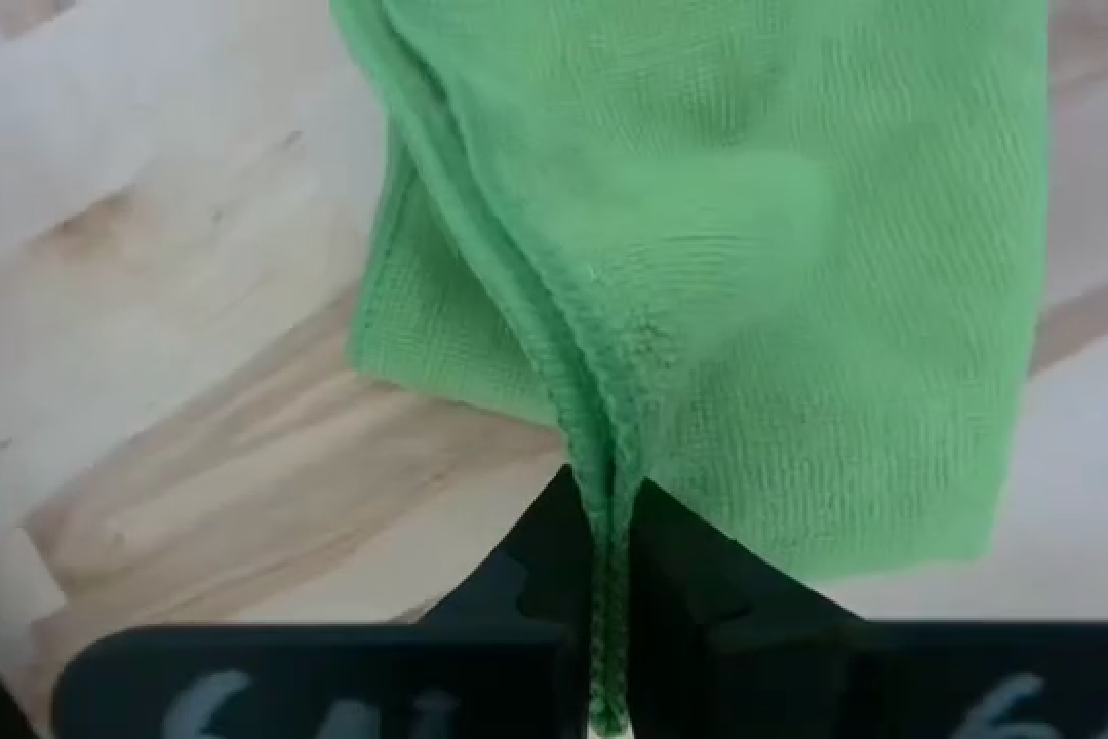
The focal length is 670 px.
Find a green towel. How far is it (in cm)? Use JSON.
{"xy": [708, 265], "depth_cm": 13.3}
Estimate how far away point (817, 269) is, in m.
0.15
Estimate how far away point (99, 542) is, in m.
0.18
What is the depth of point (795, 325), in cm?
14.5
